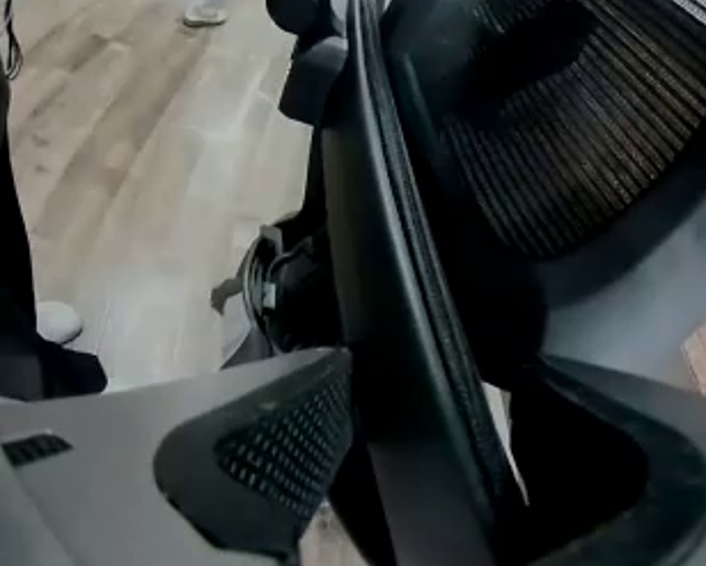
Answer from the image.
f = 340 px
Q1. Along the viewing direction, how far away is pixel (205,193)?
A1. 1.22 meters or so.

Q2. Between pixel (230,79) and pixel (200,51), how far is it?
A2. It's about 0.23 meters.

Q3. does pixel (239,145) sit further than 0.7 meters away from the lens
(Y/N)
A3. Y.

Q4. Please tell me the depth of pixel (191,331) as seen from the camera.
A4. Looks like 1.05 meters.

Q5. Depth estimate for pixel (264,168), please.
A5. I'd say 1.37 meters.

